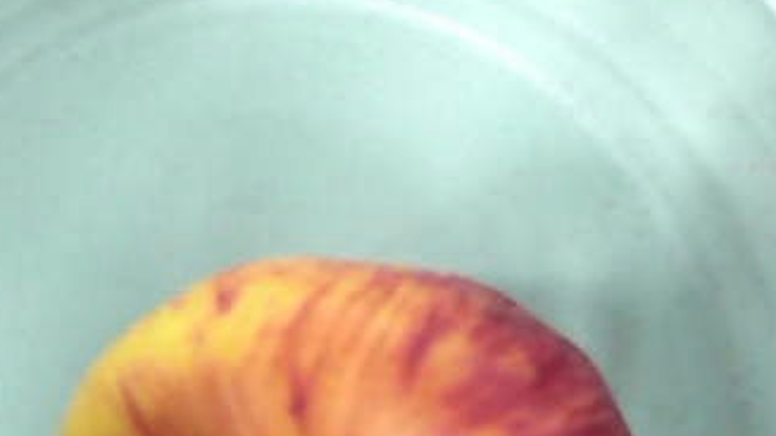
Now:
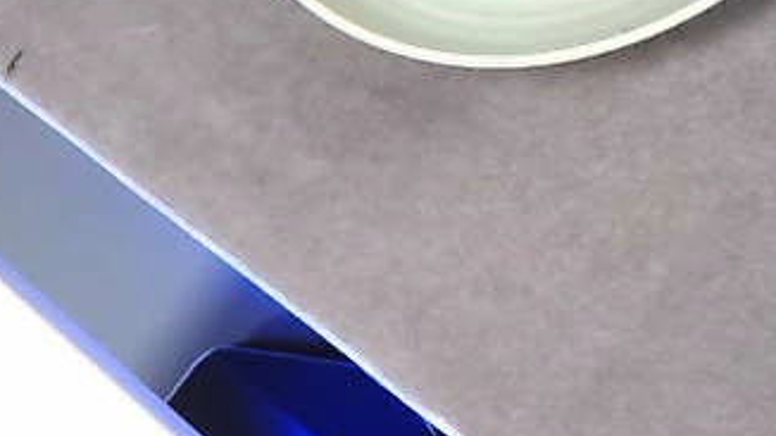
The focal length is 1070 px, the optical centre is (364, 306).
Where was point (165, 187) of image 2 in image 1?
out of view
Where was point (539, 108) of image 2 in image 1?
out of view
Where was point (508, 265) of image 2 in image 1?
out of view
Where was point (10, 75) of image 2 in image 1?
out of view
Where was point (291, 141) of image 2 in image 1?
out of view
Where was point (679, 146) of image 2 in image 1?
out of view
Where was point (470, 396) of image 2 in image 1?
out of view
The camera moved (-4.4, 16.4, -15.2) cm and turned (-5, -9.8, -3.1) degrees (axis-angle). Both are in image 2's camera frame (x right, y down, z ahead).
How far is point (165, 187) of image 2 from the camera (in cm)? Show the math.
In image 1: out of view, so can't triangulate
Estimated depth ≈ 34.3 cm
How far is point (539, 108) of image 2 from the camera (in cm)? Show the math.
In image 1: out of view, so can't triangulate
Estimated depth ≈ 31.2 cm
